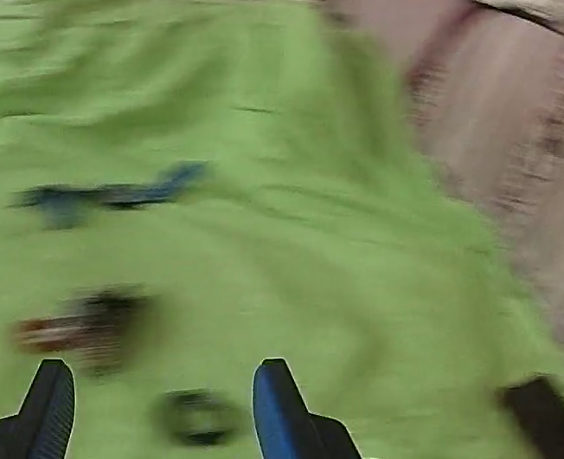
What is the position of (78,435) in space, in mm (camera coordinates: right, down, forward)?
(-143, 151, 346)

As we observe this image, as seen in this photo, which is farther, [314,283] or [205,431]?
[314,283]

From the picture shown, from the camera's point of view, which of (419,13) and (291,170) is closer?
(291,170)

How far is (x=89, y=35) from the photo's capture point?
0.61 metres

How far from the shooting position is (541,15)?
2.056ft

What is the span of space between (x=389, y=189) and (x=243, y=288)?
0.28 meters

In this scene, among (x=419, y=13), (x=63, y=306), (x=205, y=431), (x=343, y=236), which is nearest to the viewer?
(x=205, y=431)

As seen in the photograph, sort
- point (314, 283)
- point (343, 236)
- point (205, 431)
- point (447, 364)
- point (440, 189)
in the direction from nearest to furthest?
1. point (205, 431)
2. point (447, 364)
3. point (314, 283)
4. point (343, 236)
5. point (440, 189)

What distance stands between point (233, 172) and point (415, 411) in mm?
353

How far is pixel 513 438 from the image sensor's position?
0.44 m

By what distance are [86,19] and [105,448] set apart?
1.725ft

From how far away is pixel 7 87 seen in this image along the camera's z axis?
56.8 cm

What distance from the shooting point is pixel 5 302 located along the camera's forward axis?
415mm

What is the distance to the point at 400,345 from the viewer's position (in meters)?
0.51

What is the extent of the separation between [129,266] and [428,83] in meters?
0.54

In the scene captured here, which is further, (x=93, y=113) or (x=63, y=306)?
(x=93, y=113)

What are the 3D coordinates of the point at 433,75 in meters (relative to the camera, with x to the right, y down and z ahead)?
(0.243, -0.233, 0.780)

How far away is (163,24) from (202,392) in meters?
0.49

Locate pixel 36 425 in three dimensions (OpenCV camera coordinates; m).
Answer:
(-0.046, 0.038, 0.089)

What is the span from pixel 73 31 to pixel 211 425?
50.4cm

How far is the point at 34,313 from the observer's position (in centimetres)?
41.7

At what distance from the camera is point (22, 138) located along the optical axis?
57.9cm

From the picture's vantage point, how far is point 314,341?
0.48 m
